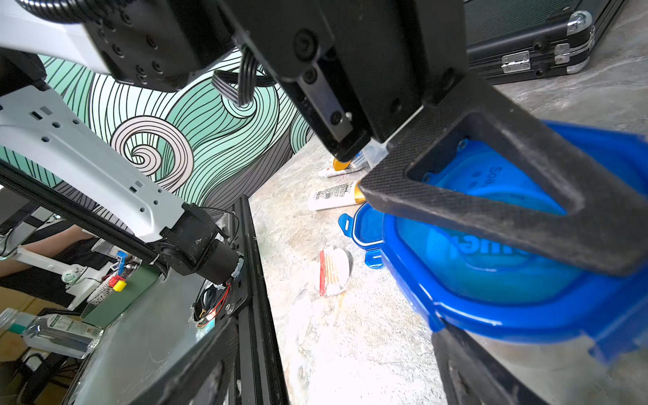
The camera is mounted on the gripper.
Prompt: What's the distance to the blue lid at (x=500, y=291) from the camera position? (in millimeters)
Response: 79mm

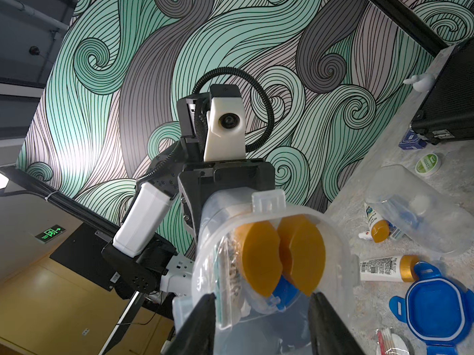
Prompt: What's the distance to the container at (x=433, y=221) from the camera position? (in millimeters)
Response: 326mm

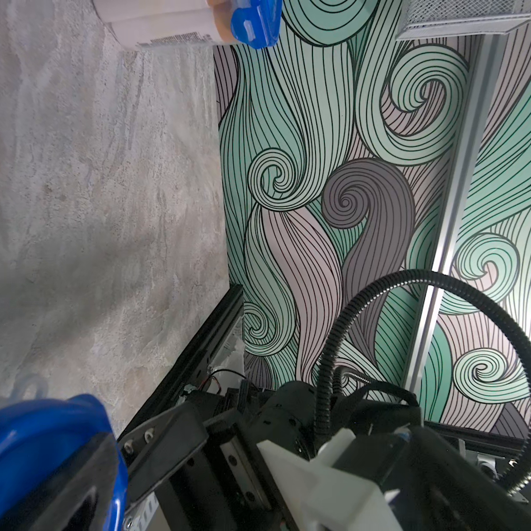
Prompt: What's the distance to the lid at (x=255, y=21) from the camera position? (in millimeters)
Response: 228mm

